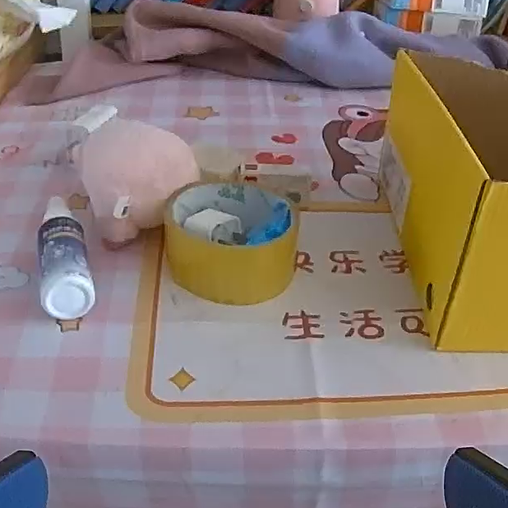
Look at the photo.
If a pointer landed on the tape roll seen at (x=232, y=254) when it was meant for the small bottle seen at (x=66, y=261), which direction would correct it, right or left?
left
If a pan meant to centre the small bottle seen at (x=66, y=261) went the wrong way, which edge of the view would the small bottle seen at (x=66, y=261) drift toward, left or right?
left
To start with the leftmost of the two items in the image, which should the arm pick up, the tape roll seen at (x=232, y=254) or the pink plush toy seen at (x=134, y=174)?
the pink plush toy
Turn the image a quarter turn anticlockwise: which of the small bottle seen at (x=66, y=261) or the pink plush toy seen at (x=134, y=174) is then nearer the right-hand edge?
the small bottle
